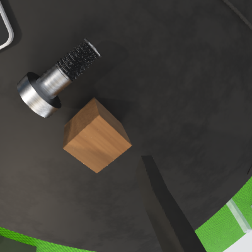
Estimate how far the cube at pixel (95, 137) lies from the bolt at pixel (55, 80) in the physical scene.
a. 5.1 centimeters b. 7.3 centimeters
a. 5.1 centimeters
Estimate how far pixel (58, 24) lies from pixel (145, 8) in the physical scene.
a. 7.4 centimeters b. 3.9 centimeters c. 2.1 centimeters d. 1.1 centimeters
a. 7.4 centimeters
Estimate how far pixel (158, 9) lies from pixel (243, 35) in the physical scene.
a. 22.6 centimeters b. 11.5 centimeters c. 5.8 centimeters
b. 11.5 centimeters
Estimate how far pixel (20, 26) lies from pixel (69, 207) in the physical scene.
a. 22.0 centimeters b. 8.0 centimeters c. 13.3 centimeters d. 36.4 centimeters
a. 22.0 centimeters
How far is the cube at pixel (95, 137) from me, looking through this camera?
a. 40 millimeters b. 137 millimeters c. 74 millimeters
b. 137 millimeters
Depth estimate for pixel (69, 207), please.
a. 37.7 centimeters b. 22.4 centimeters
b. 22.4 centimeters
